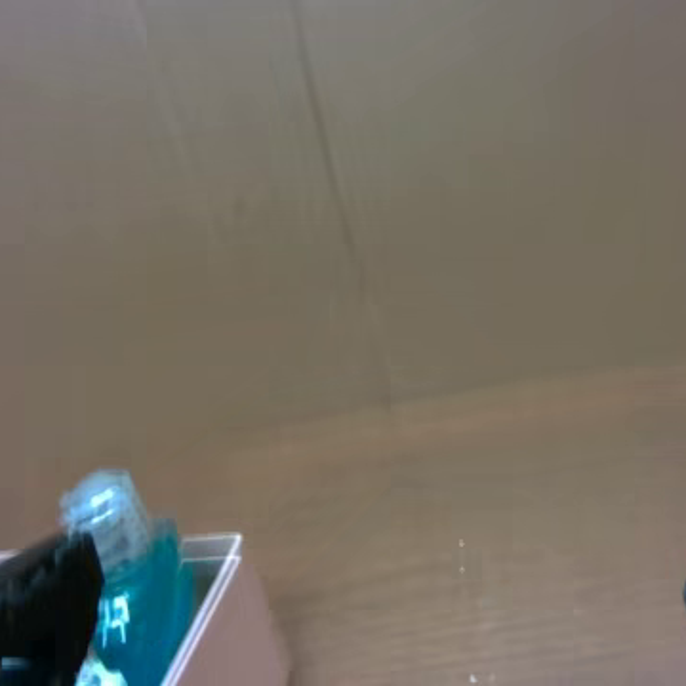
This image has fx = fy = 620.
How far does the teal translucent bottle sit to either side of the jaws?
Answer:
10.9 cm left
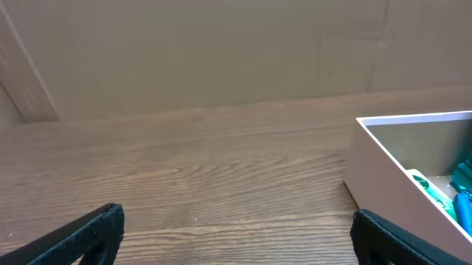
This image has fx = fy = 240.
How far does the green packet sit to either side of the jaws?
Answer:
23.8 cm right
